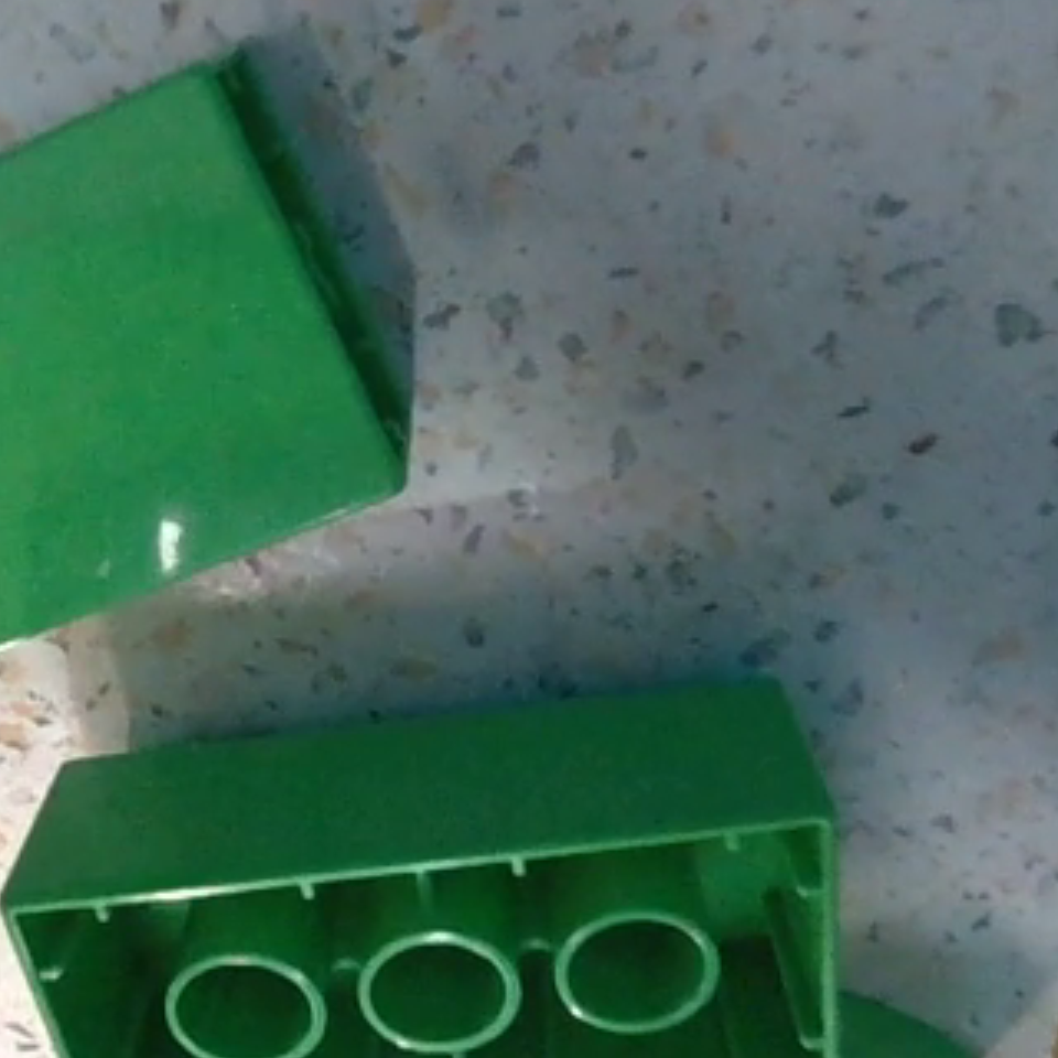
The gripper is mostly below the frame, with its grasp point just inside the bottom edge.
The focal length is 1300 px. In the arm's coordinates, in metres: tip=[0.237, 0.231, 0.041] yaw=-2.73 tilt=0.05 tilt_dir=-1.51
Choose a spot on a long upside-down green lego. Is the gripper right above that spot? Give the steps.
Long upside-down green lego: at (428, 963)
Where the gripper would land: (477, 929)
Offset right in the image ≈ -0.004 m
Offset up in the image ≈ -0.007 m
Image right, in the arm's axes = (cos(yaw), sin(yaw)) = (cos(-2.73), sin(-2.73)) = (-0.916, -0.400)
Image up, in the arm's axes = (-sin(yaw), cos(yaw)) = (0.400, -0.916)
Move = offset right × image right + offset up × image up = -0.004 × (-0.916, -0.400) + (-0.007) × (0.400, -0.916) = (0.001, 0.008) m
Goal = tip + move = (0.237, 0.231) + (0.001, 0.008) = (0.238, 0.239) m
Length of the move = √(0.001² + 0.008²) = 0.008 m
Lined up (within 0.02 m)? 0.008 < 0.02, so yes
